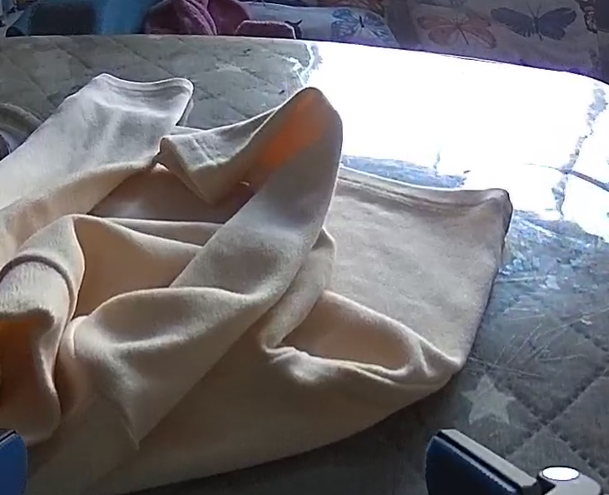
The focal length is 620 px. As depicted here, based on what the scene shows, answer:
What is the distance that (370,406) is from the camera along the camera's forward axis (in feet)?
0.674

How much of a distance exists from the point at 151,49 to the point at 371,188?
1.086ft

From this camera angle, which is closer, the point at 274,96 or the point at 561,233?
the point at 561,233

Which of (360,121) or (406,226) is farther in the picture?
(360,121)

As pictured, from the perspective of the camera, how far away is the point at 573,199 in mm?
371

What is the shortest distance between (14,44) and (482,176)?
50.8cm

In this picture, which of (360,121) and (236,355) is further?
(360,121)

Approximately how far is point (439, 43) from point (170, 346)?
1.735 metres

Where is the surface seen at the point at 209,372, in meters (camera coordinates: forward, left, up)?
(0.206, 0.032, -0.042)

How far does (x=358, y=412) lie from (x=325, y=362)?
0.81 inches

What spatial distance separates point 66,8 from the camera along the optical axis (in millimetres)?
1265

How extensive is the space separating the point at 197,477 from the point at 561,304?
0.631 feet

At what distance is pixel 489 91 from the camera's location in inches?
20.40

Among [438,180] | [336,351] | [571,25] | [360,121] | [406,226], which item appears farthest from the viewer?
[571,25]

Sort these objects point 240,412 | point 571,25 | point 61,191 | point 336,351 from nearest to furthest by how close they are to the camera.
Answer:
1. point 240,412
2. point 336,351
3. point 61,191
4. point 571,25

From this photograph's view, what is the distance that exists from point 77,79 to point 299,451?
0.414 metres

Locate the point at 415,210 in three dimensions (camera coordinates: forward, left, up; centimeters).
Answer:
(33.1, -6.0, 2.0)

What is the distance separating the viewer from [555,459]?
20.9 centimetres

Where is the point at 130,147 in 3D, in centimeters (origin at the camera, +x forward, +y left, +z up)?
(36.9, 10.6, 6.2)

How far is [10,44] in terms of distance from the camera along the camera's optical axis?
1.967 ft

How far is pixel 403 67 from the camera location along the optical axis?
548 mm

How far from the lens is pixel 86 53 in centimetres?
56.2

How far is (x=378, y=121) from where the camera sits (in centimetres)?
44.0
